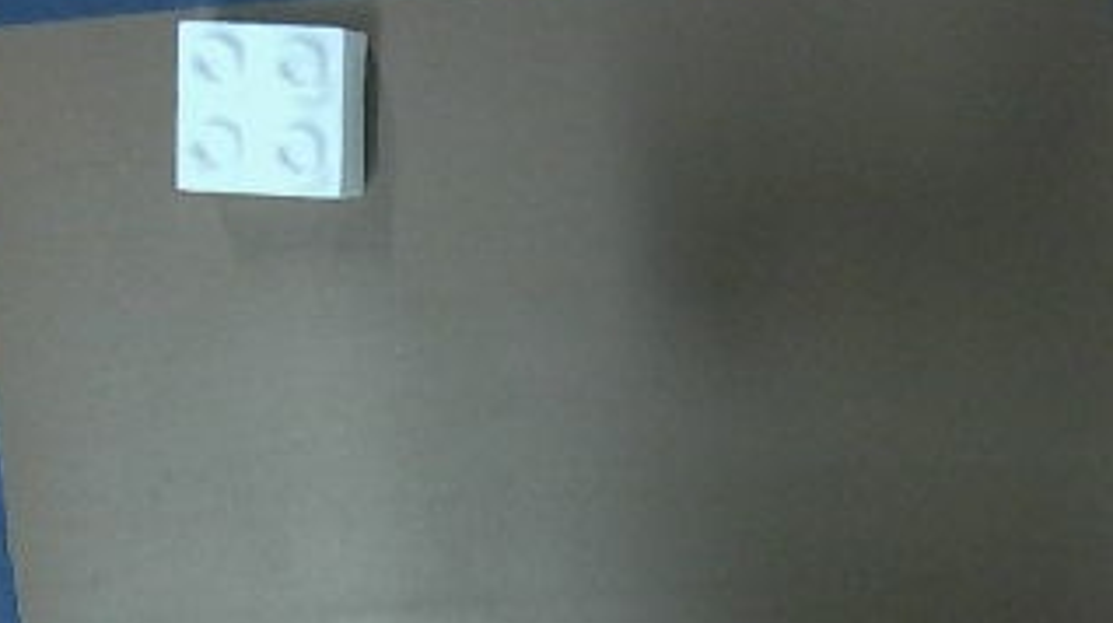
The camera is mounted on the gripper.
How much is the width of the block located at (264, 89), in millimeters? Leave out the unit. 34
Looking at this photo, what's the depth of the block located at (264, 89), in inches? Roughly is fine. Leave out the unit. 12
